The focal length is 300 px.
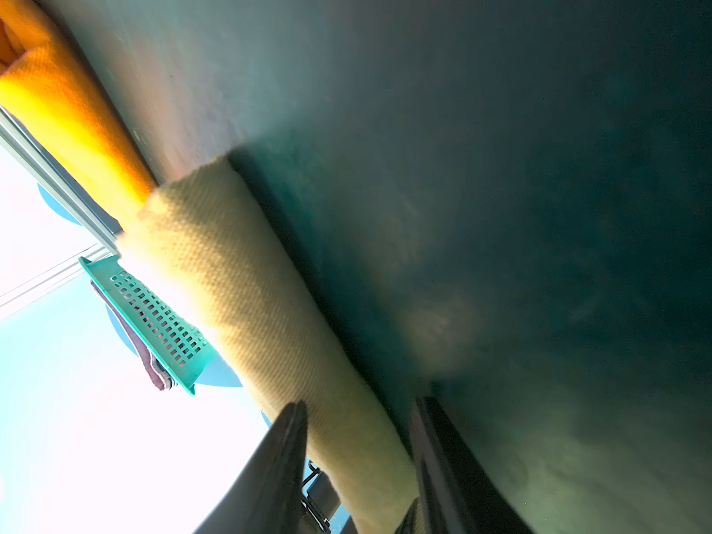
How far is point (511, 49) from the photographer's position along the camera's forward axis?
32 mm

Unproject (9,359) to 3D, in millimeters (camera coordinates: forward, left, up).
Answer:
(732, 865, -215)

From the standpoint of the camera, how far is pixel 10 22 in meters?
0.147

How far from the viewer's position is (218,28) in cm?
6.5

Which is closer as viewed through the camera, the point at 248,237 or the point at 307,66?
the point at 307,66

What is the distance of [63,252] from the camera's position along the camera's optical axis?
2.534ft

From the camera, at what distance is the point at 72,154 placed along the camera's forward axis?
7.45 inches

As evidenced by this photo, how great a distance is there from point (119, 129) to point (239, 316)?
0.188 m

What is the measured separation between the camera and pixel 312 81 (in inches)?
2.15

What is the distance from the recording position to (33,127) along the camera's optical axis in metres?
0.172

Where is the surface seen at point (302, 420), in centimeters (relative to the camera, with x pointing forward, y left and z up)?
(9.5, 1.7, -4.5)

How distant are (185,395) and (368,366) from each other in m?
0.914

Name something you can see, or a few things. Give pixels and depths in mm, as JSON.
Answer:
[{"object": "tan trousers", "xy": [258, 301], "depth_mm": 96}]

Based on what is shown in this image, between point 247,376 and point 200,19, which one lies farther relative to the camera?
point 247,376

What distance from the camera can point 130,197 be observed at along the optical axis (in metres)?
0.223

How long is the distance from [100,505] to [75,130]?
3.040 ft

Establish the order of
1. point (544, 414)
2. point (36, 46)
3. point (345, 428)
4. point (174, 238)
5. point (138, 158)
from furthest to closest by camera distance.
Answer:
point (138, 158) > point (36, 46) > point (345, 428) > point (174, 238) > point (544, 414)

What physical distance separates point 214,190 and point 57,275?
3.376ft
